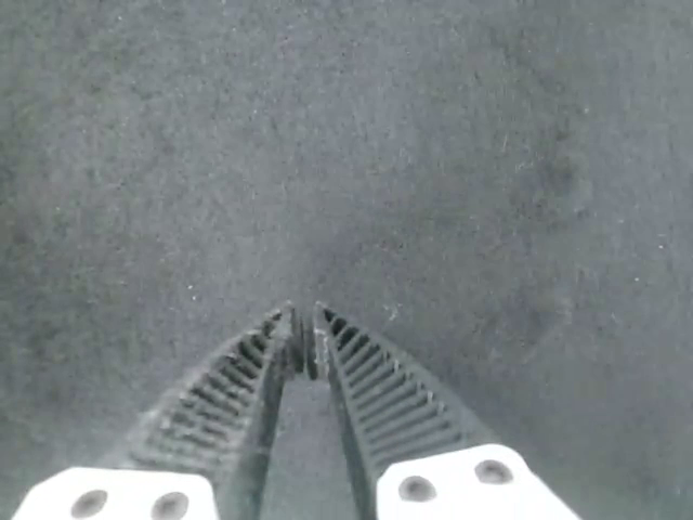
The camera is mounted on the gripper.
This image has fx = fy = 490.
point (655,387) z distance from camera - 161 mm
point (225,431) range from camera - 85 mm
estimated depth of point (671,295) - 162 mm
Euclidean point (583,39)–point (655,387) - 115 mm
3D distance between point (306,408) and point (532,276) - 80 mm
camera range to point (679,31) - 165 mm
depth reading for point (583,39) - 160 mm
point (306,408) z-depth - 141 mm
